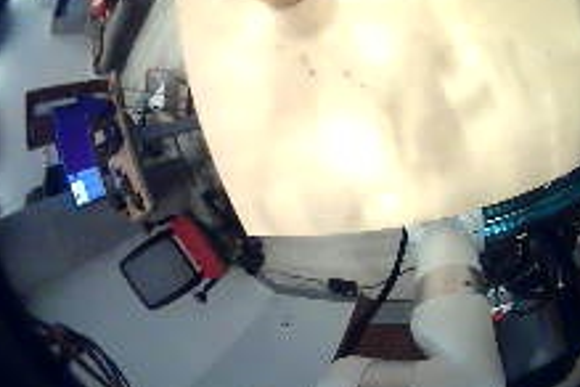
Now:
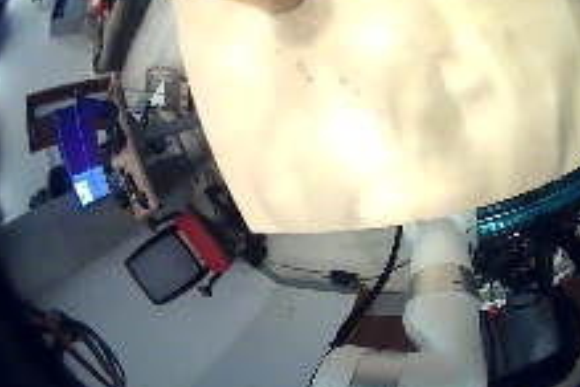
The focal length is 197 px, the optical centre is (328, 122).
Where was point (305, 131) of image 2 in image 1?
[307, 128]
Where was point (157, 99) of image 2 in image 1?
[156, 100]
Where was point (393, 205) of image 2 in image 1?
[394, 207]
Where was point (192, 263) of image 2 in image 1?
[187, 268]
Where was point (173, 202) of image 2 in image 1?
[169, 206]
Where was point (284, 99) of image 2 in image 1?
[285, 96]
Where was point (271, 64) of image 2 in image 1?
[273, 61]
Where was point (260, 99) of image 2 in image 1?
[261, 96]
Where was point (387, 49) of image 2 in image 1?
[391, 44]
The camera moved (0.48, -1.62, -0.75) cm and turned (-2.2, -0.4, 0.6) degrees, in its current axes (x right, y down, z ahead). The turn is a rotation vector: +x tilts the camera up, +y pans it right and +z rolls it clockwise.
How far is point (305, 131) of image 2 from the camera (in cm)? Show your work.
Same point in image 1: (307, 128)
Lens distortion: small
Corrected for the turn = (307, 128) rotated by (2.2, 0.4, -0.6) degrees = (308, 121)
Parallax in y = 121 − 131 = -10 px
Pixels from centre = 121 − 122 = -1 px
Depth = (focal length × move down − pixels from centre × move ahead) ÷ parallax = (197 × (-1.62) − (-1) × (-0.75)) ÷ (-10) = (-319.14 − 0.75) ÷ (-10) = -319.89 ÷ (-10) = 32.0 cm
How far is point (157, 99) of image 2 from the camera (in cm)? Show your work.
Same point in image 1: (156, 100)
Lens distortion: too large to triangulate
Depth by eye ≈ 138.2 cm
